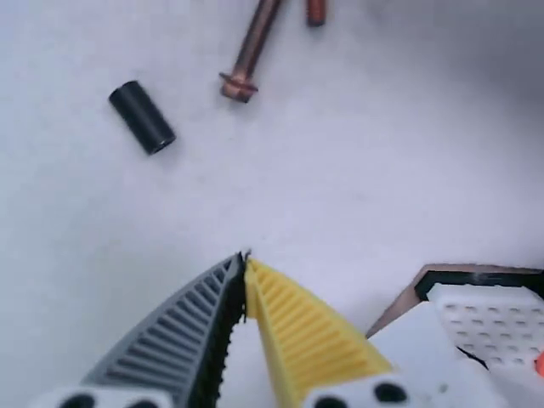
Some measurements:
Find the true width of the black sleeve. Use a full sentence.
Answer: Edge to edge, the black sleeve spans 1.8 cm.
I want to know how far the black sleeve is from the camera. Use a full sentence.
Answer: From where the picture was taken, the black sleeve is about 19.4 cm away.
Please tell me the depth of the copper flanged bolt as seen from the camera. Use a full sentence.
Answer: The range from the camera to the copper flanged bolt is 18.2 cm.
